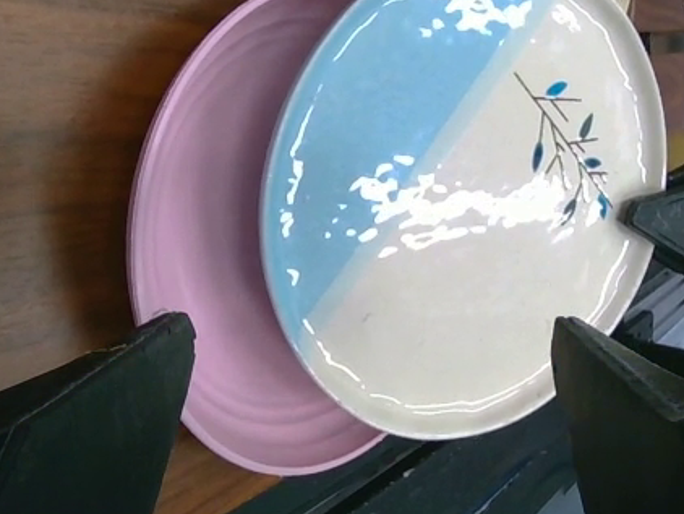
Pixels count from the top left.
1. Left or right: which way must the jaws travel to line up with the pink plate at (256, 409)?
Confirmed: left.
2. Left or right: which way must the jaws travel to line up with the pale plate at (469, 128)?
Confirmed: right.
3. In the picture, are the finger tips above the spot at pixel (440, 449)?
Yes.
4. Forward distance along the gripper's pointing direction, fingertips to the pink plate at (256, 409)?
Around 0.029m forward.
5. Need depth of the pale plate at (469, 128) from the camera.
0.265m from the camera.
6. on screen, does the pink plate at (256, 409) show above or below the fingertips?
In the image, the pink plate at (256, 409) is below the fingertips.
